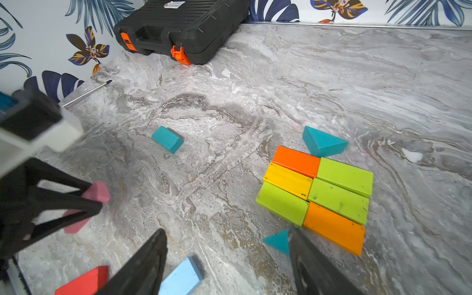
Check whether the width of the teal triangle at <322, 143> is under 0.015 meters. Write 1 for yes and 0 for no. 0
